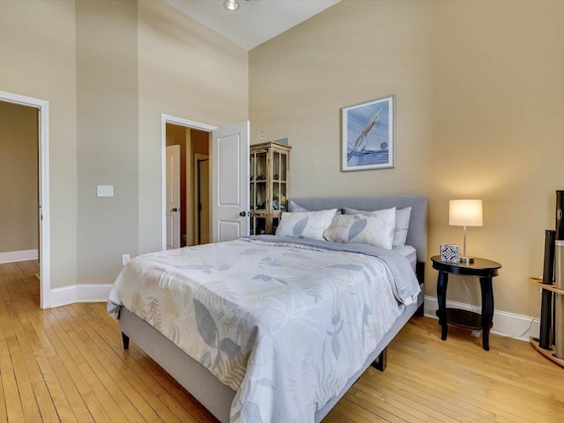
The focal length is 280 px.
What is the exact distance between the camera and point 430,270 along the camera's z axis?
9.05 ft

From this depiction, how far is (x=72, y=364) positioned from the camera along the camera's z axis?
71.0 inches

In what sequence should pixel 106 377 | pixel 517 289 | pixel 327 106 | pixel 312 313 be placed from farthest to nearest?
pixel 327 106 → pixel 517 289 → pixel 106 377 → pixel 312 313

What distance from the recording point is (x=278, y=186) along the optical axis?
3.71m

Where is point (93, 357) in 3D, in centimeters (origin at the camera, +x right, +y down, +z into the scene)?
(-133, 103, 189)

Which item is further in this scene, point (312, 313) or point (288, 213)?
point (288, 213)

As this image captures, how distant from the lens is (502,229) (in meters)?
2.40

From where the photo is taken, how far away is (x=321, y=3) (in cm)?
335

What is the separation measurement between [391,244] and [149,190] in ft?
9.07

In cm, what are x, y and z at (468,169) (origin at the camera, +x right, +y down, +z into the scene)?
(167, -38, 253)

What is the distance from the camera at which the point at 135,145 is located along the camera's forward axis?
3.18 m

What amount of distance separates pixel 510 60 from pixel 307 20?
7.81 feet

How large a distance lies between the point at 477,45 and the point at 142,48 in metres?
3.47

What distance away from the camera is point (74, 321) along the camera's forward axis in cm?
247

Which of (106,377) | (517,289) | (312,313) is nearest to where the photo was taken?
(312,313)

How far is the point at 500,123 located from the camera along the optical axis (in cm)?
239

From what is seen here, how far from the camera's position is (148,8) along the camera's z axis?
10.6ft

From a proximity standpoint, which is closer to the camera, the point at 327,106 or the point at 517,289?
the point at 517,289

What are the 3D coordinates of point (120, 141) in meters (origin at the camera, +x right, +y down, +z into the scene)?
(-1.87, -0.81, 3.11)

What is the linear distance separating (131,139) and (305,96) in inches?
88.1

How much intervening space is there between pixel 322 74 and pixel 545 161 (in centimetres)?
241

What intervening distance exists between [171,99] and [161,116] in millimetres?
281

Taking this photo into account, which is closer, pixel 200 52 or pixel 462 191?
pixel 462 191
